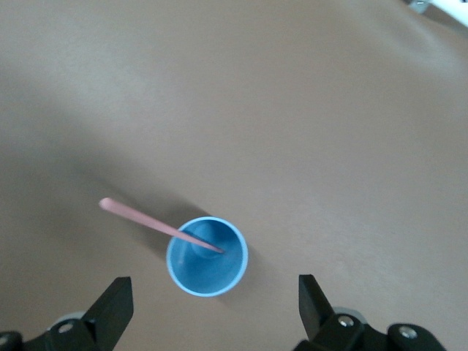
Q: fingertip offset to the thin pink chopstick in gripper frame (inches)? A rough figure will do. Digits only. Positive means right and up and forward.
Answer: -2, +0, +3
